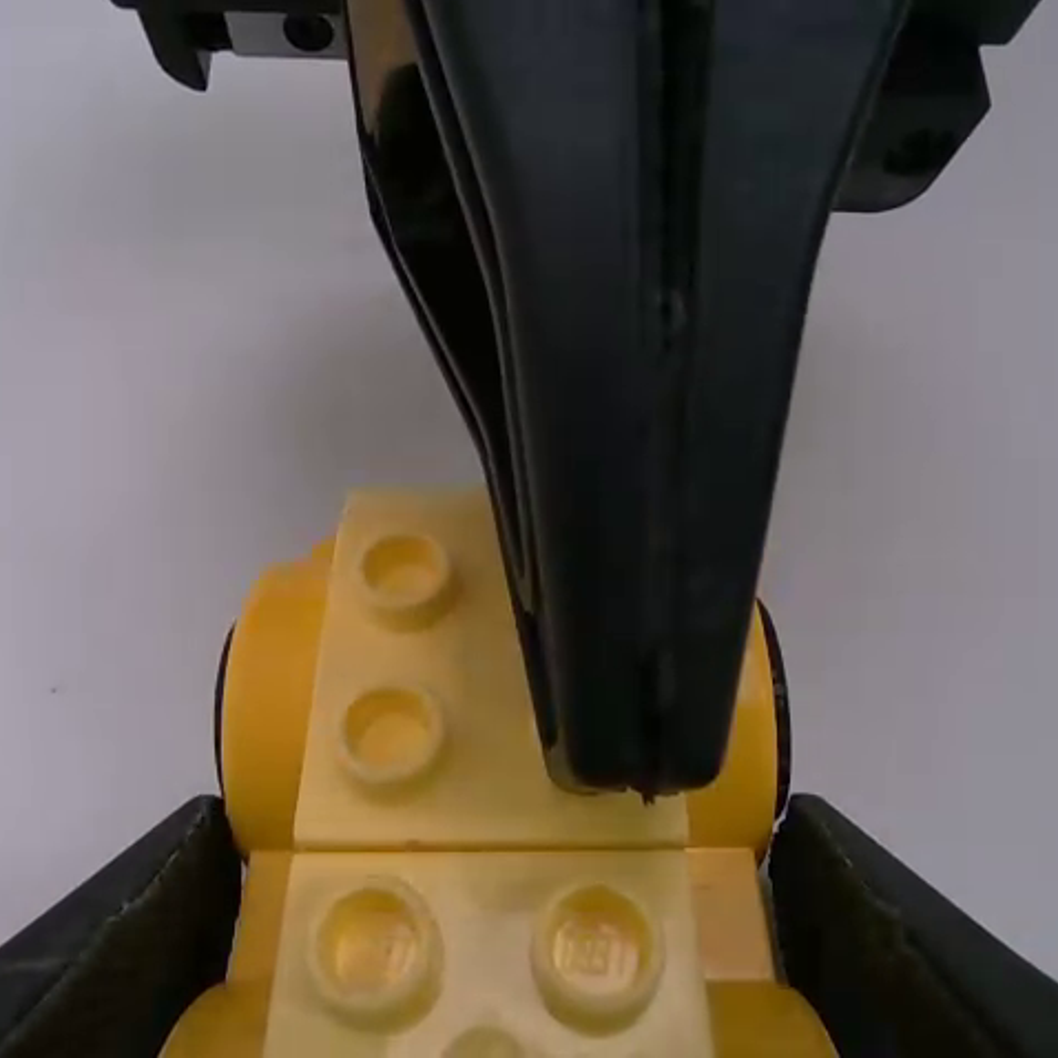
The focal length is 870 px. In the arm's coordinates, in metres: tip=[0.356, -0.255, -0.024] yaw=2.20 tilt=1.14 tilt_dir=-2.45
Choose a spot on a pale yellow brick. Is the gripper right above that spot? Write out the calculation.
Pale yellow brick: at (439, 751)
Where the gripper would land: (494, 848)
Gap right in the image ~ -0.001 m
Gap up in the image ~ -0.002 m
Image right, in the arm's axes = (cos(yaw), sin(yaw)) = (cos(2.20), sin(2.20)) = (-0.589, 0.808)
Image up, in the arm's axes = (-sin(yaw), cos(yaw)) = (-0.808, -0.589)
Move = gap right * image right + gap up * image up = -0.001 * (-0.589, 0.808) + (-0.002) * (-0.808, -0.589) = (0.002, 0.000) m
Goal = tip + move = (0.356, -0.255) + (0.002, 0.000) = (0.358, -0.255) m
Length of the move = sqrt(0.002**2 + 0.000**2) = 0.002 m
Lined up (within 0.02 m)? 0.002 < 0.02, so yes
